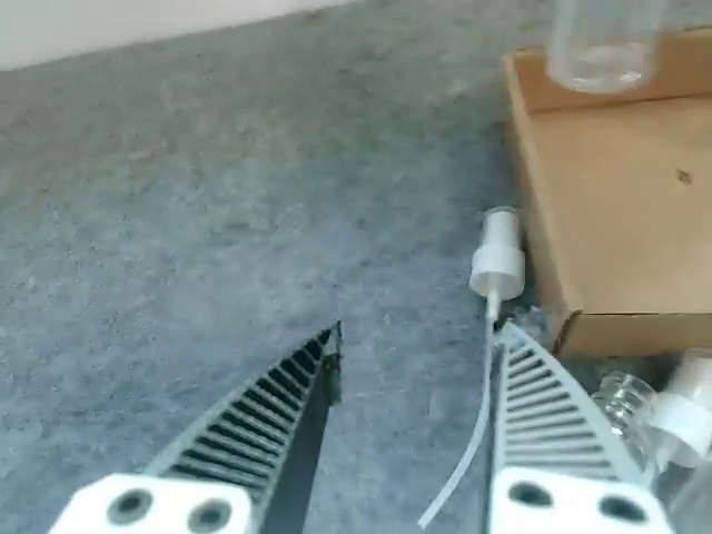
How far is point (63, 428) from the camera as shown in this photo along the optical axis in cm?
23.2

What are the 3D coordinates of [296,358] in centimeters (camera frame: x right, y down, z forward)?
(-1.4, 2.2, 11.9)

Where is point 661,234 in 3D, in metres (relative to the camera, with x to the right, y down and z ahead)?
(0.143, -0.015, 0.236)

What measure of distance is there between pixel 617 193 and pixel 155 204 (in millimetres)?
253

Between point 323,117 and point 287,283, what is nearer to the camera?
point 287,283

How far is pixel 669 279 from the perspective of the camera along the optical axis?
0.734 feet

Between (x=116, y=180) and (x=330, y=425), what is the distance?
20.9 centimetres

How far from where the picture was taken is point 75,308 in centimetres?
26.7

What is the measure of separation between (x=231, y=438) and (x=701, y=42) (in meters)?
0.29

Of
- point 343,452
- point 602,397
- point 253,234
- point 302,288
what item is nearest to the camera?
point 602,397

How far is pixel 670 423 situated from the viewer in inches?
6.95

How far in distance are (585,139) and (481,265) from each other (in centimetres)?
10.7

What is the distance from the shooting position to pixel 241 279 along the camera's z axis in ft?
0.85

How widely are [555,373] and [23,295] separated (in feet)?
0.93

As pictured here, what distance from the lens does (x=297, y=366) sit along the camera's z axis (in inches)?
4.55

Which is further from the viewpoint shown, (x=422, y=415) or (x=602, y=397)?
(x=422, y=415)

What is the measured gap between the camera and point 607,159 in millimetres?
262

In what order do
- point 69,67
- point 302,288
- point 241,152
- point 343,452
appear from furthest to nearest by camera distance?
point 69,67 → point 241,152 → point 302,288 → point 343,452

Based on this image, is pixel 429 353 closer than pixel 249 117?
Yes

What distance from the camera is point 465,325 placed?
22.8 centimetres

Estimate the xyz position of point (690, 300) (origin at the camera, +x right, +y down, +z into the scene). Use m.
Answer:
(0.144, 0.015, 0.217)

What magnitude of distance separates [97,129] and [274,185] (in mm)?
146

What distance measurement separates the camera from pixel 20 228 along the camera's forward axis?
0.30 meters
